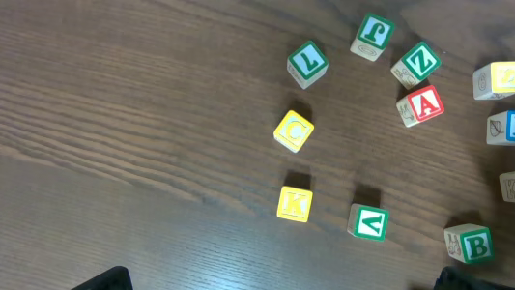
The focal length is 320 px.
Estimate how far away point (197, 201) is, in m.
0.332
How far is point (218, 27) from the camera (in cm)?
33.7
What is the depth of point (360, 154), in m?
0.334
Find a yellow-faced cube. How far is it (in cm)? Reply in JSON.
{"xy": [296, 197], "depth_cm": 30.2}
